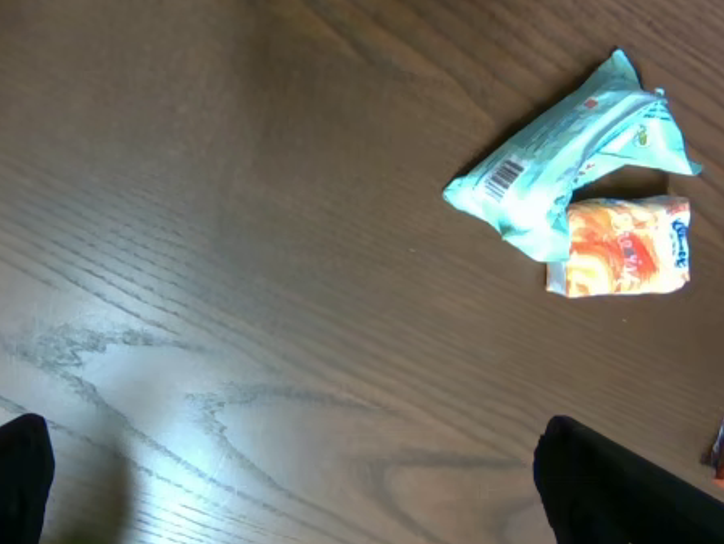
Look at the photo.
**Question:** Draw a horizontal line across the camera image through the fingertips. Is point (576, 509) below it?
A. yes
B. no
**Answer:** A

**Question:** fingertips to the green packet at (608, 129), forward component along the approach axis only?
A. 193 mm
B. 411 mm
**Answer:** A

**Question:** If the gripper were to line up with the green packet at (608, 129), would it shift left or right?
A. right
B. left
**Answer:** A

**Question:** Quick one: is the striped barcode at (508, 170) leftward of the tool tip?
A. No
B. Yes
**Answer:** A

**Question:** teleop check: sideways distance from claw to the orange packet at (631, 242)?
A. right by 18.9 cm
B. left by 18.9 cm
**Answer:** A

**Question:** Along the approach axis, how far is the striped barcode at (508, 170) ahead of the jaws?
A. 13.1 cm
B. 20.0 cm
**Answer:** B

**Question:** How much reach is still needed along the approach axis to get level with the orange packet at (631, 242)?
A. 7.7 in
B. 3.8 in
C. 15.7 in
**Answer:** A

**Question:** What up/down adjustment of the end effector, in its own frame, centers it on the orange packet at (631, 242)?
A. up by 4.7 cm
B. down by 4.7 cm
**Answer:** B

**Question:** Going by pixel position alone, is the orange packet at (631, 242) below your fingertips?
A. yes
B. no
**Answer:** B

